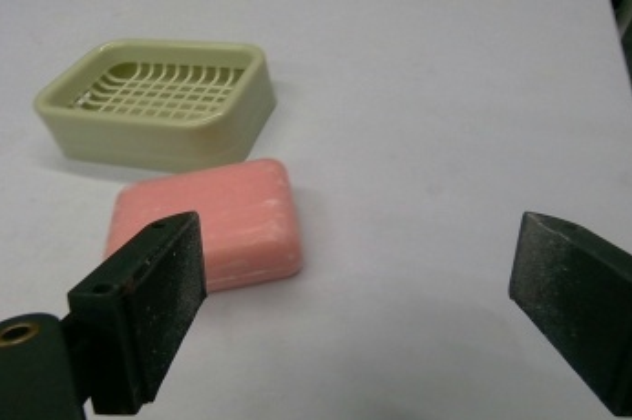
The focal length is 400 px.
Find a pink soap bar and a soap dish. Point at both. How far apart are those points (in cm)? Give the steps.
Pink soap bar: at (238, 196), depth ≈ 16.4 cm
Soap dish: at (159, 105), depth ≈ 24.2 cm
Offset in the image plane ≈ 8.9 cm
Depth offset = 24.2 - 16.4 = 7.8 cm
Total distance = √(offset in the image plane² + depth offset²) = √(8.9² + 7.8²) = 11.8 cm
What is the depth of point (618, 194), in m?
0.189
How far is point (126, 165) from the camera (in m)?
0.227
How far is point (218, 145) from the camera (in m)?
0.206
